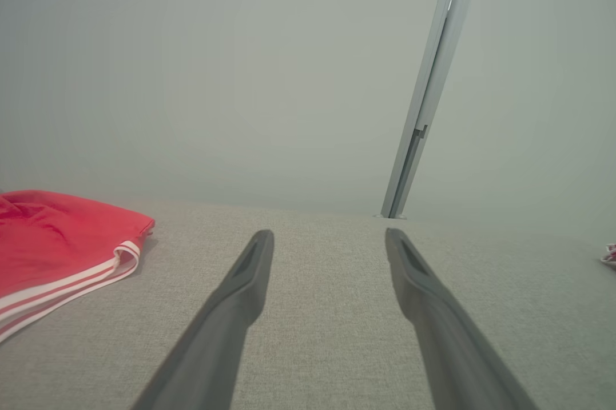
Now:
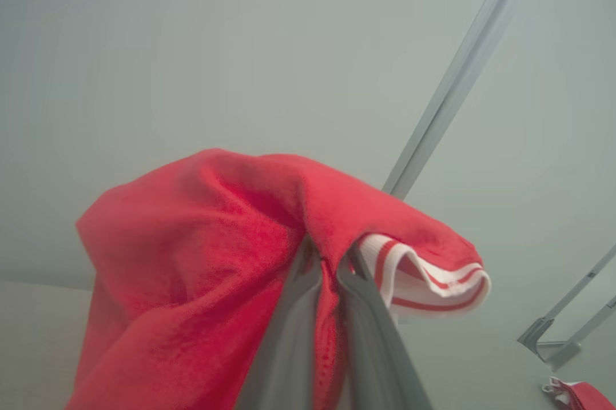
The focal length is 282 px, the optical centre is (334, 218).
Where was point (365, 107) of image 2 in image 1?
[374, 41]
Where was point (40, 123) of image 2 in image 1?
[142, 108]
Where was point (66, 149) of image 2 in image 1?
[160, 125]
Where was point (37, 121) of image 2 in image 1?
[140, 107]
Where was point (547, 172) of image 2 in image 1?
[584, 70]
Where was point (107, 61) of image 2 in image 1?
[177, 52]
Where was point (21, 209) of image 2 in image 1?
[137, 177]
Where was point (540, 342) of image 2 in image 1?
out of view
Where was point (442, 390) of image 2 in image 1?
[474, 248]
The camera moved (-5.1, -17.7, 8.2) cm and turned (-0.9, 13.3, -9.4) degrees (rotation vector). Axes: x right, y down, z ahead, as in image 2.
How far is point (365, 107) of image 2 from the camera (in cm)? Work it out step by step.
Match in image 1: (374, 41)
Lens distortion: small
With the camera's turn undone = (374, 41) rotated by (0.9, -13.3, 9.4) degrees = (337, 41)
Shift in y = 41 - 107 = -66 px
Pixels from centre = 41 - 218 = -177 px
Depth = (focal length * move down - pixels from centre * move ahead) / shift = (282 * (-17.7) - (-177) * 8.2) / (-66) = (-4991.4 - (-1451.4)) / (-66) = -3540 / (-66) = 53.6 cm
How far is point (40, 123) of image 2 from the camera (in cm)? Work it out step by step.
Match in image 1: (142, 108)
Lens distortion: too large to triangulate
Estimated depth ~ 39.8 cm
